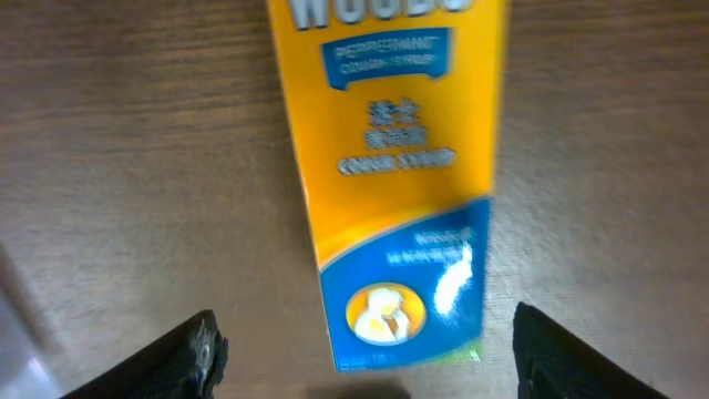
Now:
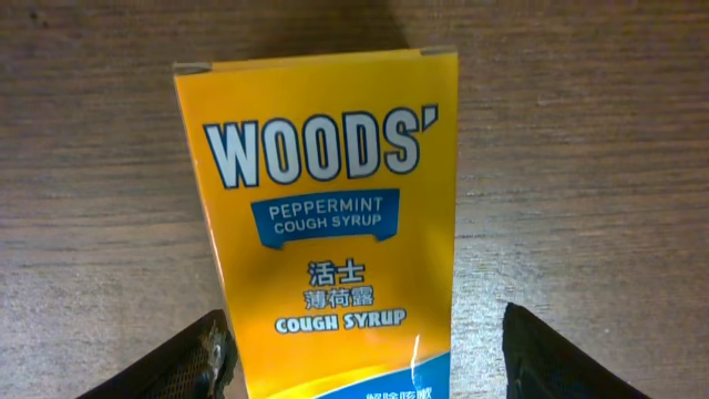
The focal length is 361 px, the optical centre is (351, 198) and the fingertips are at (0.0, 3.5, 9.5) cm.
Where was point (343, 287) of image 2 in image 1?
[398, 126]
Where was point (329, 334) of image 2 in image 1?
[385, 174]
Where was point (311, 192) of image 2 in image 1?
[374, 32]
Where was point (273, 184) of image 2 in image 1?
[340, 25]
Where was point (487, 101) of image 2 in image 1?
out of view
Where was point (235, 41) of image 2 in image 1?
out of view
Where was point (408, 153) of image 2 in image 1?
out of view
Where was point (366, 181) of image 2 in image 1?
[422, 19]
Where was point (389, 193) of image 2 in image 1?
[442, 31]
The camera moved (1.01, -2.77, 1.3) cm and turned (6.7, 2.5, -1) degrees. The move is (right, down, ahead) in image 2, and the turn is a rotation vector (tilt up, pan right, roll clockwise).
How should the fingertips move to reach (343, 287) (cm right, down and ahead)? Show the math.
Same point in image 1: (398, 126)
Lens distortion: small
Without the rotation = (398, 126) rotated by (-6.7, -2.5, 1) degrees = (382, 170)
Parallax in y = 170 - 287 = -117 px
Pixels from centre = 170 - 198 = -28 px
Depth = (focal length · move down - pixels from centre · move ahead) / parallax = (361 · (-2.77) - (-28) · 1.3) / (-117) = (-999.97 - (-36.4)) / (-117) = -963.57 / (-117) = 8.2 cm
Right of the camera = (x - centre x) · depth / focal length = (343 - 351) · 8.2 / 361 = -0.2 cm
Down from the camera = (y - centre y) · depth / focal length = (287 - 198) · 8.2 / 361 = 2.0 cm
From the fingertips = (right, down, depth) - fingertips = (-0.2, 2.0, 8.2) - (0.0, 3.5, 9.5) = (-0.2, -1.5, -1.3) cm
Is that point where the fingertips would close? no
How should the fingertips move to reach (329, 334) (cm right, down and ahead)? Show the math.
Same point in image 1: (385, 174)
Lens distortion: small
Without the rotation = (385, 174) rotated by (-6.7, -2.5, 1) degrees = (369, 217)
Parallax in y = 217 - 334 = -117 px
Pixels from centre = 217 - 198 = 19 px
Depth = (focal length · move down - pixels from centre · move ahead) / parallax = (361 · (-2.77) - 19 · 1.3) / (-117) = (-999.97 - 24.7) / (-117) = -1024.67 / (-117) = 8.8 cm
Right of the camera = (x - centre x) · depth / focal length = (329 - 351) · 8.8 / 361 = -0.5 cm
Down from the camera = (y - centre y) · depth / focal length = (334 - 198) · 8.8 / 361 = 3.3 cm
From the fingertips = (right, down, depth) - fingertips = (-0.5, 3.3, 8.8) - (0.0, 3.5, 9.5) = (-0.5, -0.2, -0.7) cm
Is that point where the fingertips would close? yes
